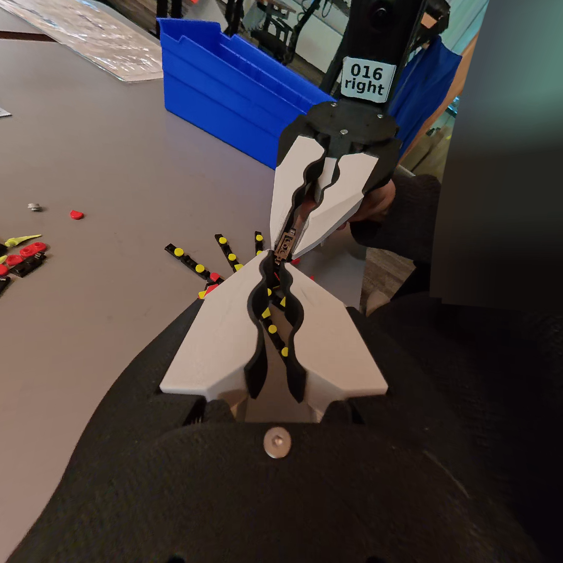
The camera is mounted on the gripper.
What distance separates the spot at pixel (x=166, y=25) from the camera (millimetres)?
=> Roughly 319mm from the viewpoint.
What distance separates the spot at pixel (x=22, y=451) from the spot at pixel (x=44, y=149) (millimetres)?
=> approx 271mm
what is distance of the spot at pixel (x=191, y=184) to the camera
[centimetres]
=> I'd estimate 30.3cm.
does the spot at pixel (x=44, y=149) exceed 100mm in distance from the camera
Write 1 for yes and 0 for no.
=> 1
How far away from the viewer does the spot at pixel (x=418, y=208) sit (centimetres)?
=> Roughly 28.1cm from the viewpoint.
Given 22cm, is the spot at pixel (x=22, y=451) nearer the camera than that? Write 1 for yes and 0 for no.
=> 1
